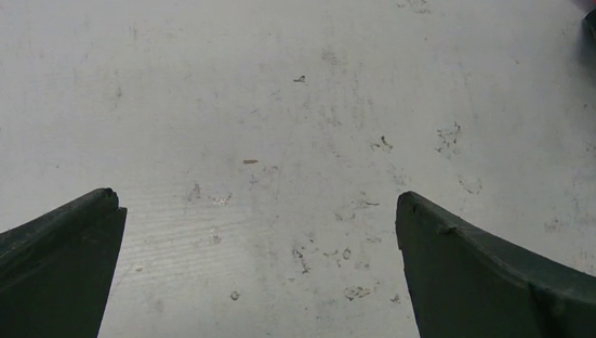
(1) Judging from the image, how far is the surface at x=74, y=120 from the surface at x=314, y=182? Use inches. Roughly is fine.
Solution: Close to 8 in.
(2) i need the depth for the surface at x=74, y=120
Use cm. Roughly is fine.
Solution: Maybe 37 cm.
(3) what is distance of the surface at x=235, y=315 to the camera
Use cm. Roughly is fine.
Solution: I'd estimate 37 cm.
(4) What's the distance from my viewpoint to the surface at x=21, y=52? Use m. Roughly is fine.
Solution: 0.37 m or so.
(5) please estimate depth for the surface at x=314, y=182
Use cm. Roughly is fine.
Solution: Estimated at 41 cm.
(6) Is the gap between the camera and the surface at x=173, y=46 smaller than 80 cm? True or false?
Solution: True
